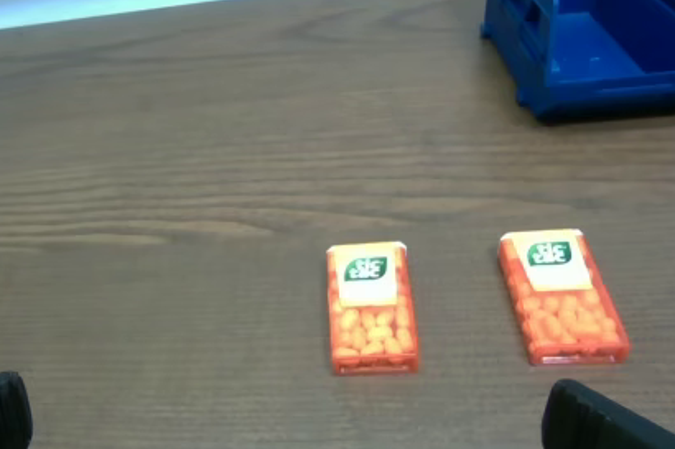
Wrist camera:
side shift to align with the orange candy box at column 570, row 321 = Right 11 centimeters.
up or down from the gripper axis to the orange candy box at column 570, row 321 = Down.
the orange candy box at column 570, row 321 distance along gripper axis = 11 centimeters.
